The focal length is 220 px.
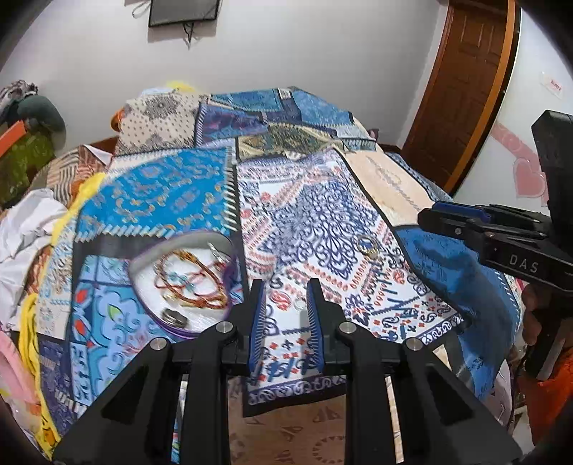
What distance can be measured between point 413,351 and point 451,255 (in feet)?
0.657

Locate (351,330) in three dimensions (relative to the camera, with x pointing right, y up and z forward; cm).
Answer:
(2.4, -3.8, 7.6)

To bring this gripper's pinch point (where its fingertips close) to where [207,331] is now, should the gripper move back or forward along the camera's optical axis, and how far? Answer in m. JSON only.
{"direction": "back", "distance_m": 0.056}

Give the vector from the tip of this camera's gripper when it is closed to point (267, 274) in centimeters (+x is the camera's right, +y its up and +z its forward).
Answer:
(-1.7, -0.4, 6.4)

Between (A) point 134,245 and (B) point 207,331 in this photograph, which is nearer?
(B) point 207,331

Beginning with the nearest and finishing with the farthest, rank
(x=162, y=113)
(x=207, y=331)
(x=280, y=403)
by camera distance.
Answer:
(x=207, y=331)
(x=280, y=403)
(x=162, y=113)

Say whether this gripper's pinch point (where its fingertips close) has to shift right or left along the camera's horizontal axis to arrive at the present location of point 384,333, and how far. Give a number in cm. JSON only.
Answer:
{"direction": "right", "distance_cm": 6.8}

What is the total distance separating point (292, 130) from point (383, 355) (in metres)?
0.514

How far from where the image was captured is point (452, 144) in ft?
4.397

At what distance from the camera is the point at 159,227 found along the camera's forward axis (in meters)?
0.219

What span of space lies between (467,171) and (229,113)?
1.256 meters

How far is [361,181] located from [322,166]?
0.059 meters

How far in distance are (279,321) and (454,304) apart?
14.6cm

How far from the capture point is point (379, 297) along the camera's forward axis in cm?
16.1

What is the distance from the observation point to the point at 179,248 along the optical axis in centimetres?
18.9

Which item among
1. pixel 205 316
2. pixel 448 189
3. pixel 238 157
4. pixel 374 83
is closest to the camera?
pixel 205 316

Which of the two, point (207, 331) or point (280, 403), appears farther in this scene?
point (280, 403)

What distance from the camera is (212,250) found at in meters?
0.196

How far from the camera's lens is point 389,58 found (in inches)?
48.91

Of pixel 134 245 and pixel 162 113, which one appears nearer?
pixel 134 245

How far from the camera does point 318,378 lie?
0.351 ft

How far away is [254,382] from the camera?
0.110 m

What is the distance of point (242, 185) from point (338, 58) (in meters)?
1.548

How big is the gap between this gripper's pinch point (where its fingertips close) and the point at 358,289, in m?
0.069

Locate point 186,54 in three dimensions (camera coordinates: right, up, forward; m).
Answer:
(-0.603, 1.049, 0.886)

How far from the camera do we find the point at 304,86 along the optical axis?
4.353 feet

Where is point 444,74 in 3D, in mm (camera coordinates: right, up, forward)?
(1390, 1384, 1185)
